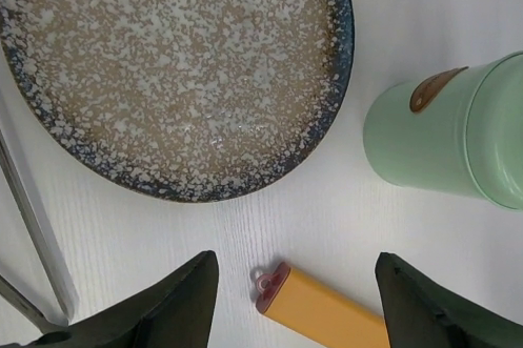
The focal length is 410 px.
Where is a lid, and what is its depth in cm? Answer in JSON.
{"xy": [520, 121], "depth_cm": 26.2}
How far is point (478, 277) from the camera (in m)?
0.481
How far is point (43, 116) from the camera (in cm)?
29.5
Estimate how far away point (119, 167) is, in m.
0.322
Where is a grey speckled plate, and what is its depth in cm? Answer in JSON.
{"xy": [190, 75], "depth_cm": 33.7}
